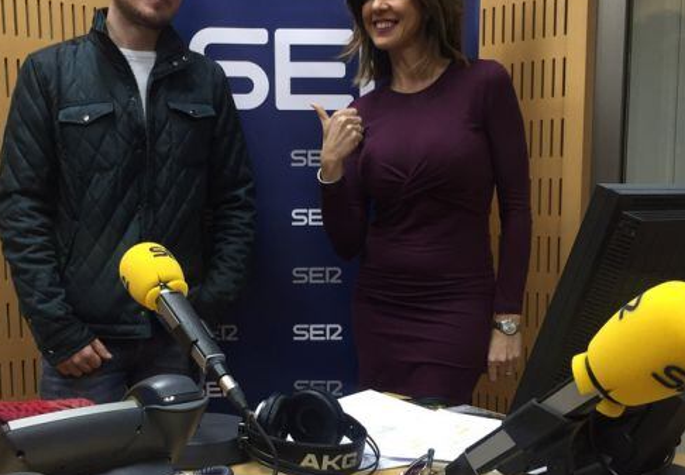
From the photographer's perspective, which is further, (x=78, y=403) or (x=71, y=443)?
(x=78, y=403)

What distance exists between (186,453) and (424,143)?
1348mm

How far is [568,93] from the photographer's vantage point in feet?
9.40

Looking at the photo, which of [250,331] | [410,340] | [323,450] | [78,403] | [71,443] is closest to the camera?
[71,443]

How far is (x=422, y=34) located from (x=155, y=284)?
1.55 m

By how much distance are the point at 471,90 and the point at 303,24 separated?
70 cm

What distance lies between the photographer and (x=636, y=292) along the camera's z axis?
1124mm

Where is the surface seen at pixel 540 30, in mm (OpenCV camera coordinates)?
(647, -675, 2937)

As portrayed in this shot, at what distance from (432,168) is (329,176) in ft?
1.04

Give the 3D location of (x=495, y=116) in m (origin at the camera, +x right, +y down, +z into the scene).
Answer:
(0.44, -0.35, 2.59)

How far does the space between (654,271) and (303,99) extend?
2017 millimetres

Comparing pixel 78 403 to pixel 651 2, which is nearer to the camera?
pixel 78 403

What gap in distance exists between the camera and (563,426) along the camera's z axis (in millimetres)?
946

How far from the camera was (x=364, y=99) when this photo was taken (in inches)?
109

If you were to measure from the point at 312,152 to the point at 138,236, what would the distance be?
2.30ft

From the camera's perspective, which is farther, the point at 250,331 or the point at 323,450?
the point at 250,331

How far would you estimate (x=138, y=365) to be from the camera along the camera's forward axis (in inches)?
105

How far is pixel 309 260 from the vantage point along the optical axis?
9.98 feet

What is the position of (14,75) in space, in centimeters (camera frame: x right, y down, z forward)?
(-106, -52, 288)

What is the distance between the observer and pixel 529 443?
3.18 feet

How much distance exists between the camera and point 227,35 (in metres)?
2.99

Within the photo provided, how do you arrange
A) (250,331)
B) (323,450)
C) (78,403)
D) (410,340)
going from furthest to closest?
1. (250,331)
2. (410,340)
3. (78,403)
4. (323,450)

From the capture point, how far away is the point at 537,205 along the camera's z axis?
298 cm
